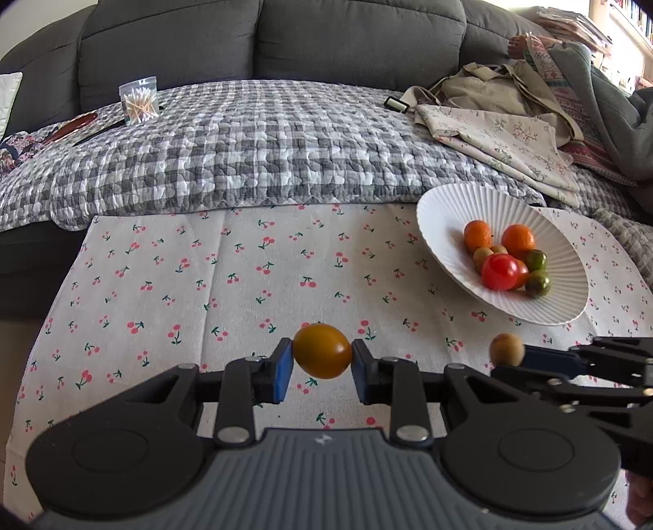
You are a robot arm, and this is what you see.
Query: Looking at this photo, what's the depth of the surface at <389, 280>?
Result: Looks like 279 mm.
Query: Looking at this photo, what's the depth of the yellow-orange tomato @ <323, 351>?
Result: Looks like 136 mm.
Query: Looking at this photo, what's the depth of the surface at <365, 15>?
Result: Looks like 587 mm.
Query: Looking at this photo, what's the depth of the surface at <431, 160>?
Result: Looks like 377 mm.
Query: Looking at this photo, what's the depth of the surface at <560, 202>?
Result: Looks like 389 mm.
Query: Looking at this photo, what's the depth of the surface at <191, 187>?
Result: Looks like 323 mm.
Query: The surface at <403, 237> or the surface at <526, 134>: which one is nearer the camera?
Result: The surface at <403, 237> is closer to the camera.
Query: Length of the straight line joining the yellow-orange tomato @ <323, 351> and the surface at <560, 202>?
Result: roughly 504 mm
